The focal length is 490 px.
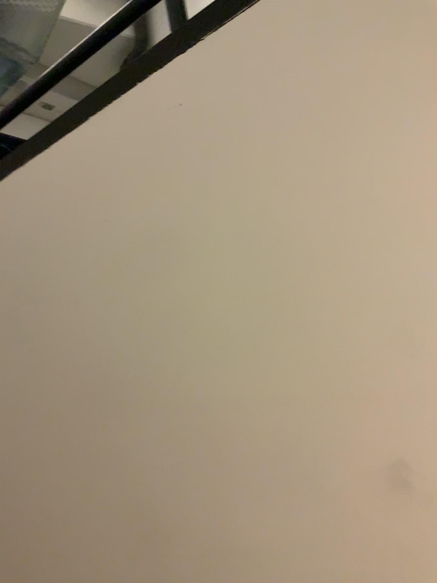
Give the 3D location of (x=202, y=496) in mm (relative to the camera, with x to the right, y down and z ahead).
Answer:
(-21, 299, 689)

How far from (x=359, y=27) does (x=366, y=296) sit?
1.13 ft

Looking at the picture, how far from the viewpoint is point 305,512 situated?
0.60m

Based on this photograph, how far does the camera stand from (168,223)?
78 cm

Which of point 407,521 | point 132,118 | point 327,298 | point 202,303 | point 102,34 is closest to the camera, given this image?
point 407,521

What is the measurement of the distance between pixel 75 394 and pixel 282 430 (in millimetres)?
420

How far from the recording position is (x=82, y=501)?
0.85 meters

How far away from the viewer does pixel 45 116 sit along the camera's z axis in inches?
46.1

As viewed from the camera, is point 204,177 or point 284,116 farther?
point 204,177

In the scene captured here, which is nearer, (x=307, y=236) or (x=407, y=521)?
(x=407, y=521)

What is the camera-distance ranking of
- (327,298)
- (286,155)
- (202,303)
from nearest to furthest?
1. (327,298)
2. (286,155)
3. (202,303)

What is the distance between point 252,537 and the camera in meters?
0.64

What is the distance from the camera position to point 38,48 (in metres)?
4.35

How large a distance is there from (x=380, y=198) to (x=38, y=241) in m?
0.69

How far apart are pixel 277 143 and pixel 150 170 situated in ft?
0.79

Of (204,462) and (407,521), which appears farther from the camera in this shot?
(204,462)

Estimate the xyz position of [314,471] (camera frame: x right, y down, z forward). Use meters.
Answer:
(0.12, 0.23, 0.60)

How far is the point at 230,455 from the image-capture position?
26.5 inches

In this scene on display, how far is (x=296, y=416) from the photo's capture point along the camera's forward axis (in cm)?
62

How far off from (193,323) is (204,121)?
0.31 metres

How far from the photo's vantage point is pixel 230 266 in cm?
70

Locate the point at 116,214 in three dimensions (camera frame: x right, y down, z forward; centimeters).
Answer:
(-18, -13, 85)

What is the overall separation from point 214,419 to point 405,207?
380 mm
